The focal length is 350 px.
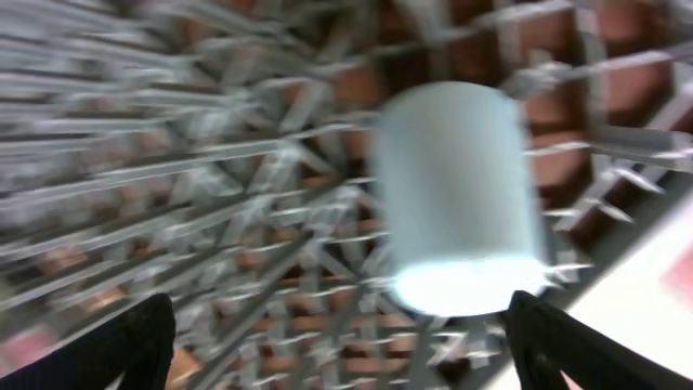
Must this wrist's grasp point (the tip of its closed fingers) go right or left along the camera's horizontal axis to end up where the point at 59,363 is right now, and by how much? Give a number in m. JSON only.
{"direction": "left", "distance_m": 0.049}

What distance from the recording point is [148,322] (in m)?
0.083

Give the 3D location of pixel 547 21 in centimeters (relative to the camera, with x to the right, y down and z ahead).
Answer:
(10.8, -9.1, 18.5)

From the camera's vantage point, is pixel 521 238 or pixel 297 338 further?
pixel 297 338

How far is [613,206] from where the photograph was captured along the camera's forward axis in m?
0.192

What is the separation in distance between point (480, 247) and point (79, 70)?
1.091 ft

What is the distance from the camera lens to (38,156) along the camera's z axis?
326 millimetres

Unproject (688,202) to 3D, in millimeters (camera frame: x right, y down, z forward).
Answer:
(169, 4, 171)

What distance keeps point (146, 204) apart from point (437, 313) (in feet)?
0.853

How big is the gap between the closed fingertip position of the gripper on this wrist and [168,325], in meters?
0.046

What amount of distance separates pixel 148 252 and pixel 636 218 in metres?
0.350

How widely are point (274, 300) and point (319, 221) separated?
0.265ft

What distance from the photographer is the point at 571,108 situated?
0.193 meters

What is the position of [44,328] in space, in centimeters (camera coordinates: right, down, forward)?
(-26.5, 12.1, 30.9)

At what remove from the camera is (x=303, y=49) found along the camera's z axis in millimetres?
228

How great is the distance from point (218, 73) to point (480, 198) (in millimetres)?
203

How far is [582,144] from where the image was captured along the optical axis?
189 mm

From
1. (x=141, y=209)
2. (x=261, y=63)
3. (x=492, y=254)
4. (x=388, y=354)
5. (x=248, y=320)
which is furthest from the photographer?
(x=141, y=209)

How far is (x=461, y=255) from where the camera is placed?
0.447ft

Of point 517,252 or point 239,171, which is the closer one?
point 517,252

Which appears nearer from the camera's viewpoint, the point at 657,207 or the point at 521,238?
the point at 521,238

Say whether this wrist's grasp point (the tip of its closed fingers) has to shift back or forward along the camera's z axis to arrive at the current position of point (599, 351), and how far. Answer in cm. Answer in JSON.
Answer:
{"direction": "back", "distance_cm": 3.0}

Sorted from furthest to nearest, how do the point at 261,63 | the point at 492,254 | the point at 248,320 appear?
the point at 248,320 → the point at 261,63 → the point at 492,254

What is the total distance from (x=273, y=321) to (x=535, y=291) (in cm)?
19.9

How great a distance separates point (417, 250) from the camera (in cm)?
14.4

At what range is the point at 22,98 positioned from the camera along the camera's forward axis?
307 millimetres

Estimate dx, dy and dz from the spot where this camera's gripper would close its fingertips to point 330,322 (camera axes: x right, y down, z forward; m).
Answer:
(-0.009, 0.063, 0.171)
